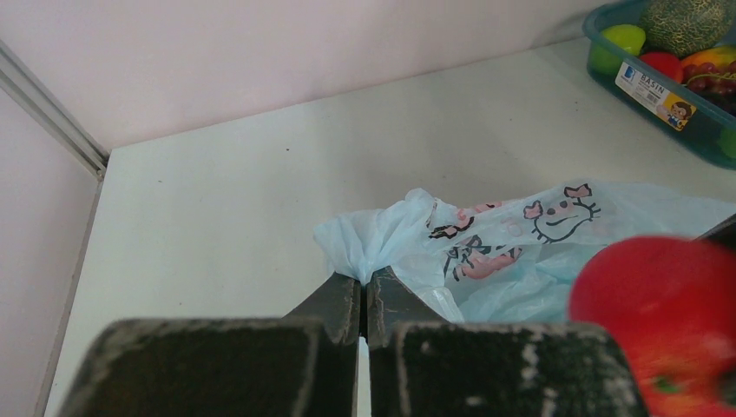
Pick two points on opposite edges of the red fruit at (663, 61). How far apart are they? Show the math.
Physical span ~ 5.5 cm
Endpoints: (649, 53), (683, 74)
Apparent span = sqrt((683 - 649)**2 + (74 - 53)**2) = 40 px
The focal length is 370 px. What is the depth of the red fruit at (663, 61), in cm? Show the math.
Distance from the camera = focal length * physical span / apparent span = 370 * 5.5 / 40 = 50.9 cm
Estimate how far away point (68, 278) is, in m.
0.539
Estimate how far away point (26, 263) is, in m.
0.485
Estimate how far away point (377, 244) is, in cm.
12.1
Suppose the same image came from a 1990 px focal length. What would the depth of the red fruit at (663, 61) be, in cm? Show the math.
Distance from the camera = focal length * physical span / apparent span = 1990 * 5.5 / 40 = 273.6 cm
